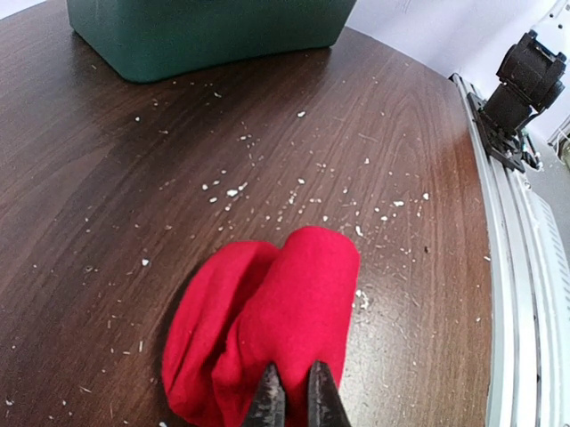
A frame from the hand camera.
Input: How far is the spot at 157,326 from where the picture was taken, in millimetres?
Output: 111
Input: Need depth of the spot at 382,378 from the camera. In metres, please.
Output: 0.12
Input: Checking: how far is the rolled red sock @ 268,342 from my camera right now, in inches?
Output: 3
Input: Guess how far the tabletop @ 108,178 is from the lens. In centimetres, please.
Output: 14
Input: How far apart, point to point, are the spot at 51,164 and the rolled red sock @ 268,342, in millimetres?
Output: 162
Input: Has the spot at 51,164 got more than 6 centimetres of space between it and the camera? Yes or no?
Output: Yes
